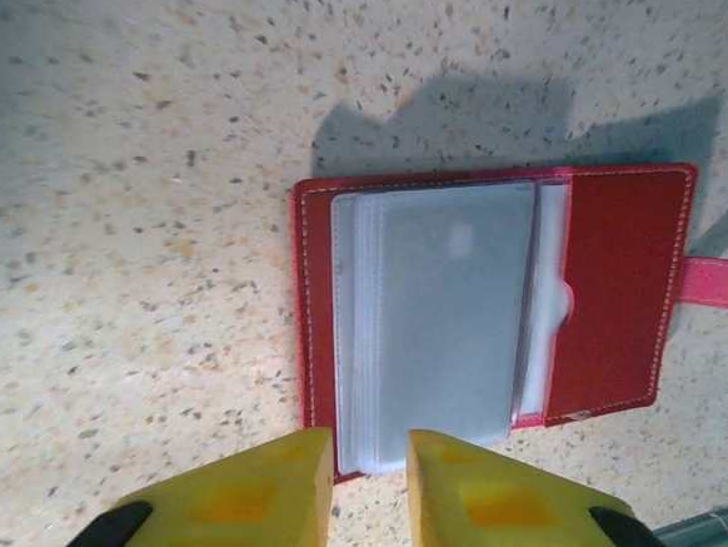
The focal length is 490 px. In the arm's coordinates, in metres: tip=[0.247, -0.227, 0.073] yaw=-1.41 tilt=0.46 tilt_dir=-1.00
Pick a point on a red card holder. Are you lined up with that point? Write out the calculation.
Red card holder: at (628, 210)
Where the gripper would land: (284, 331)
Error right in the picture: about 0.128 m
Error up in the picture: about 0.030 m
Picture right, in the arm's axes = (cos(yaw), sin(yaw)) = (cos(-1.41), sin(-1.41)) = (0.160, -0.987)
Picture up, in the arm's axes = (-sin(yaw), cos(yaw)) = (0.987, 0.160)
Move = error right * picture right + error up * picture up = 0.128 * (0.160, -0.987) + 0.030 * (0.987, 0.160) = (0.050, -0.122) m
New position = tip + move = (0.247, -0.227) + (0.050, -0.122) = (0.297, -0.349) m
Distance to move = sqrt(0.050^2 + (-0.122)^2) = 0.132 m
Lined up (within 0.02 m)? 0.132 >= 0.02, so no
